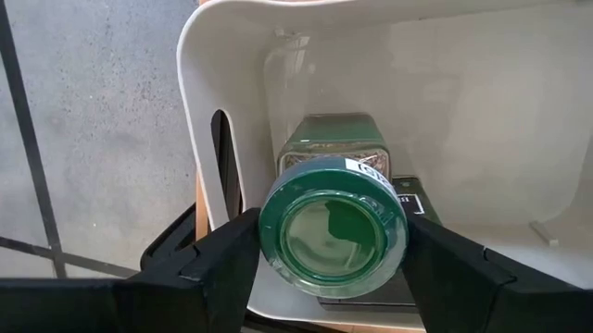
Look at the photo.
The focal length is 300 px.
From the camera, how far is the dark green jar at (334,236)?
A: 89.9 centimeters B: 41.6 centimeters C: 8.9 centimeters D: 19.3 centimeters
C: 8.9 centimeters

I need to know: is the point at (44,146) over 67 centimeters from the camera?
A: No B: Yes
B: Yes

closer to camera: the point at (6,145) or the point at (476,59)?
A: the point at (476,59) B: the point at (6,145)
A: the point at (476,59)

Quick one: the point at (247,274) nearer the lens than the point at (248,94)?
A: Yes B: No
A: Yes

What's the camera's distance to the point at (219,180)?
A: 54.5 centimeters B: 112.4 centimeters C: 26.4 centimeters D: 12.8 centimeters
D: 12.8 centimeters

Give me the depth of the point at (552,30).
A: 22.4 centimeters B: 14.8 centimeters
B: 14.8 centimeters

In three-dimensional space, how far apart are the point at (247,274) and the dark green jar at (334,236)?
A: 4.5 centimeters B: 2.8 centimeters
B: 2.8 centimeters

